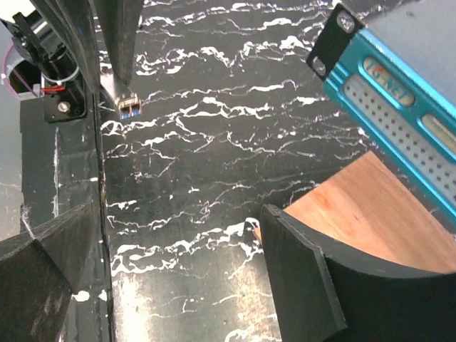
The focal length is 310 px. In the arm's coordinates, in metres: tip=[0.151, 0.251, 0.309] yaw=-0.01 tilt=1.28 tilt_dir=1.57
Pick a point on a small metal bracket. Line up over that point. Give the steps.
Small metal bracket: at (343, 25)
Where the gripper would land: (192, 273)
Error right in the image ≈ 0.089 m
Error up in the image ≈ 0.091 m
Image right, in the arm's axes = (cos(yaw), sin(yaw)) = (cos(-0.01), sin(-0.01)) = (1.000, -0.010)
Image up, in the arm's axes = (-sin(yaw), cos(yaw)) = (0.010, 1.000)
Move = error right × image right + error up × image up = 0.089 × (1.000, -0.010) + 0.091 × (0.010, 1.000) = (0.090, 0.090) m
Target = tip + move = (0.151, 0.251) + (0.090, 0.090) = (0.241, 0.341) m
Length of the move = √(0.090² + 0.090²) = 0.127 m
Lined up to begin with (within 0.02 m)? 0.127 ≥ 0.02, so no
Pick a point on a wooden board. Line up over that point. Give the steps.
Wooden board: at (360, 208)
Where the gripper would land: (192, 273)
Error right in the image ≈ 0.239 m
Error up in the image ≈ 0.082 m
Image right, in the arm's axes = (cos(yaw), sin(yaw)) = (cos(-0.01), sin(-0.01)) = (1.000, -0.010)
Image up, in the arm's axes = (-sin(yaw), cos(yaw)) = (0.010, 1.000)
Move = error right × image right + error up × image up = 0.239 × (1.000, -0.010) + 0.082 × (0.010, 1.000) = (0.240, 0.080) m
Target = tip + move = (0.151, 0.251) + (0.240, 0.080) = (0.391, 0.331) m
Length of the move = √(0.240² + 0.080²) = 0.253 m
Lined up to begin with (within 0.02 m)? 0.253 ≥ 0.02, so no
